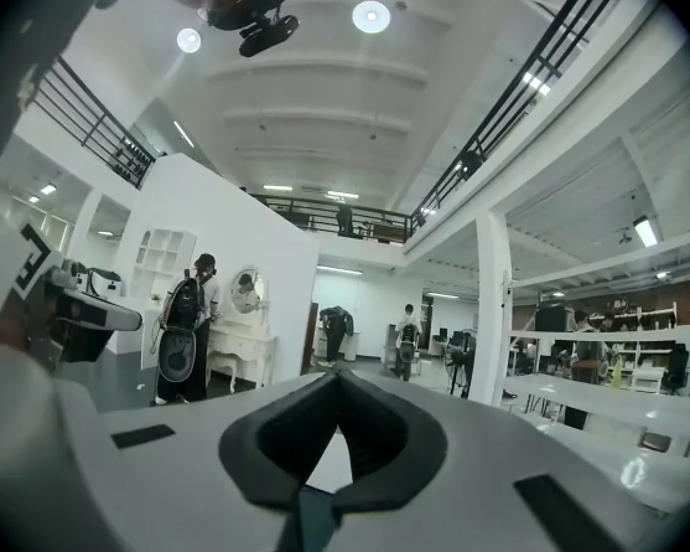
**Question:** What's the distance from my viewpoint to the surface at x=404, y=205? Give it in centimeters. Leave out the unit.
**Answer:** 783

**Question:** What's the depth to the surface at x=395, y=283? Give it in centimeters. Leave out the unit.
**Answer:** 542

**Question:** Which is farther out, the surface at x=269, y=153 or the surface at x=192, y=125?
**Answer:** surface at x=269, y=153

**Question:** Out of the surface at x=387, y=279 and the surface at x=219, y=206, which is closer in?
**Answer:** surface at x=219, y=206

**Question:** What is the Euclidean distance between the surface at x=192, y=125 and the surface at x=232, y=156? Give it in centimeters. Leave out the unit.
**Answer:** 217

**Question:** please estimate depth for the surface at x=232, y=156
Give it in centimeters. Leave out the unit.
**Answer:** 572

